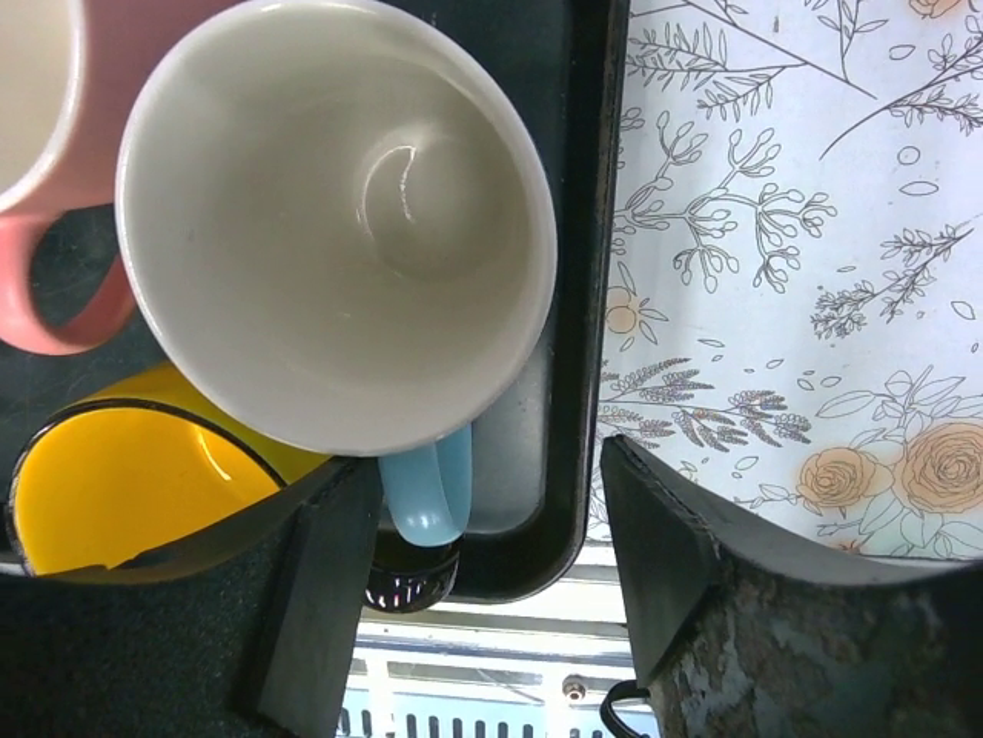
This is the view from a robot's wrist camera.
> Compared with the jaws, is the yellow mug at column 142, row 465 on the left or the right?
left
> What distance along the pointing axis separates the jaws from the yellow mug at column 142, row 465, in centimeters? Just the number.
2.6
